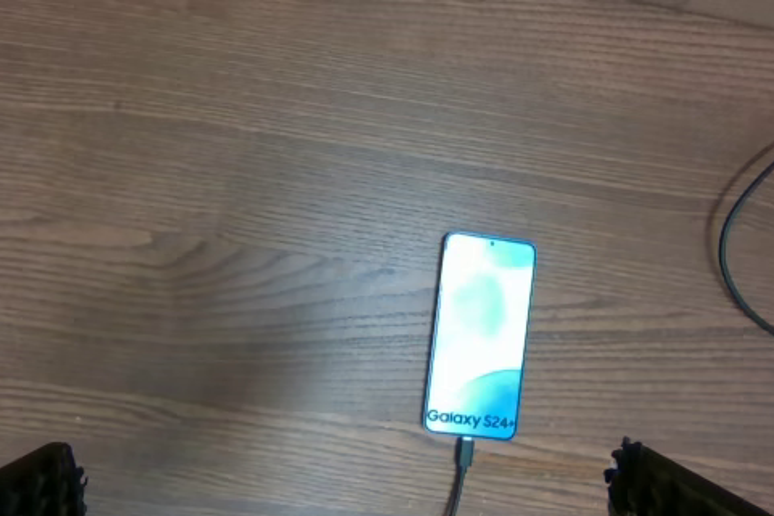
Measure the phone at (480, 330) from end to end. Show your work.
Physical span ≈ 15.6 cm
Edges: (468, 434), (491, 236)
Span in the image = √((491 − 468)² + (434 − 236)²) = 199 px
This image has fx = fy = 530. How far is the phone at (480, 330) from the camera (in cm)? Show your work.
Distance = focal length × physical span ÷ span in the image = 530 × 15.6 ÷ 199 = 41.5 cm
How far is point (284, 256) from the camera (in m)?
0.404
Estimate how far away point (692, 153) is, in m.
0.442
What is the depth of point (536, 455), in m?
0.421
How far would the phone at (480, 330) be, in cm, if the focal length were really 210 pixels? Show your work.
Distance = focal length × physical span ÷ span in the image = 210 × 15.6 ÷ 199 = 16.5 cm
